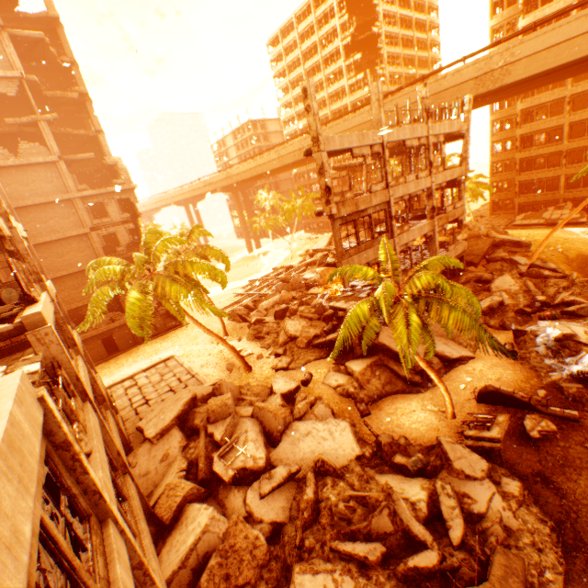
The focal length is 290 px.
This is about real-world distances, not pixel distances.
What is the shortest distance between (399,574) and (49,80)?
4687 centimetres

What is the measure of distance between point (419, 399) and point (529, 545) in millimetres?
6787

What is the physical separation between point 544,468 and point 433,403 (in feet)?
14.9

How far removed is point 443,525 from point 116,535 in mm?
9312

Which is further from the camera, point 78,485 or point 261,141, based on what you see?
point 261,141

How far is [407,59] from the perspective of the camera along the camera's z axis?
190 feet

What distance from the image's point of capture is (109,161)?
27734 mm

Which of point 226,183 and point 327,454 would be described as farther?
point 226,183

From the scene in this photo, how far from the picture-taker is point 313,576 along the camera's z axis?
8047mm

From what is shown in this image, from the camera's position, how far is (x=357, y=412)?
15750mm

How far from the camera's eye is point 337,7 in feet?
162

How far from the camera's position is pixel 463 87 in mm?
28297

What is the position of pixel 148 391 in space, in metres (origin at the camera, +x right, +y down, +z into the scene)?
(-10.42, 7.00, 21.05)

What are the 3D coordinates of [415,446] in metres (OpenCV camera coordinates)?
(5.31, 6.67, 12.83)

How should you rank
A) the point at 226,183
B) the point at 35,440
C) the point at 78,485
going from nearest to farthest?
the point at 35,440, the point at 78,485, the point at 226,183

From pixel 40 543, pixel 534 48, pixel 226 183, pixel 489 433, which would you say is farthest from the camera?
pixel 226 183

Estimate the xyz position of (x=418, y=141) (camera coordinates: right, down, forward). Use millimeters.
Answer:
(8078, -9927, 19078)

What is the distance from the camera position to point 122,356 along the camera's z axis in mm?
29500

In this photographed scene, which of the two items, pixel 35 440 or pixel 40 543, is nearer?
pixel 40 543

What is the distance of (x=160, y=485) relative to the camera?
1194 centimetres

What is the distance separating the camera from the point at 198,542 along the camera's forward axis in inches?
333

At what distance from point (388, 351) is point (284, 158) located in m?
43.9

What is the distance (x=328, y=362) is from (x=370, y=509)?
34.5 ft
